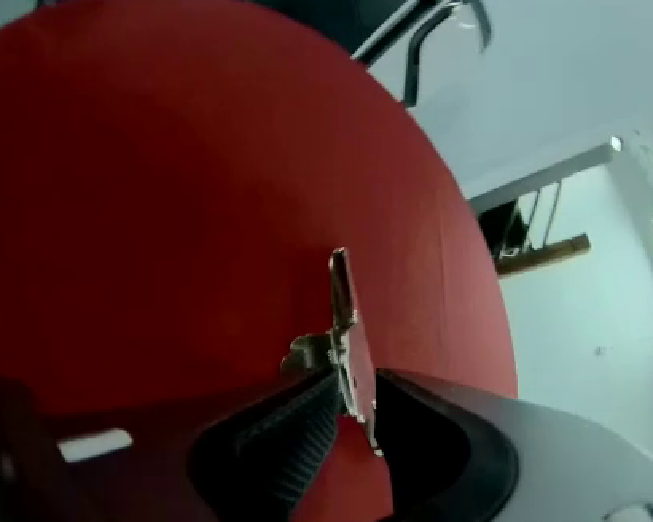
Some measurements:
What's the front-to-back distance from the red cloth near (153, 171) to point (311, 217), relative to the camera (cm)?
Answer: 7.1 cm
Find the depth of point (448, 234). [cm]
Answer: 40.0 cm
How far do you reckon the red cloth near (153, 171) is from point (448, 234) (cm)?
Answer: 42.4 cm
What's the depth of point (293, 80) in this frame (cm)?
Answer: 23.2 cm
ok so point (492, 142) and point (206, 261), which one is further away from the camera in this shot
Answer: point (492, 142)
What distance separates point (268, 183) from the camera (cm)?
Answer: 18.1 cm
